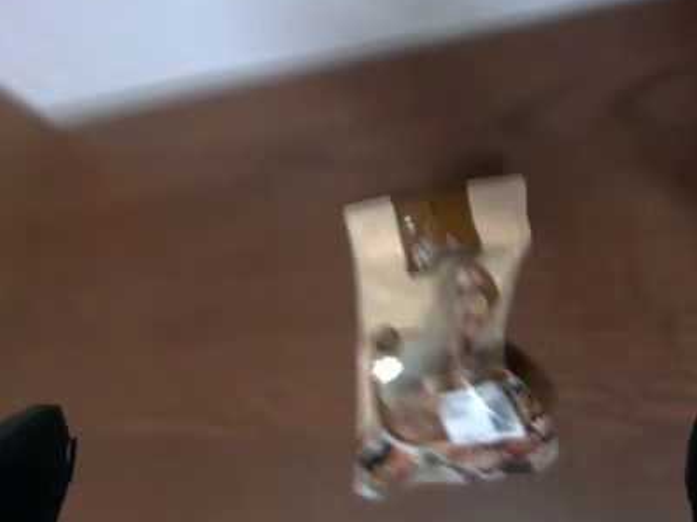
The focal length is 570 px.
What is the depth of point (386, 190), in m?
0.503
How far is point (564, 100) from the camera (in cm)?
47.5
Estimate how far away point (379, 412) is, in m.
0.448
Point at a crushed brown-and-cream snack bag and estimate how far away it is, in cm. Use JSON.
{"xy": [452, 419], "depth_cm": 39.3}
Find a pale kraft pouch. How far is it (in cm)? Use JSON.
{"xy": [398, 291], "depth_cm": 47.0}
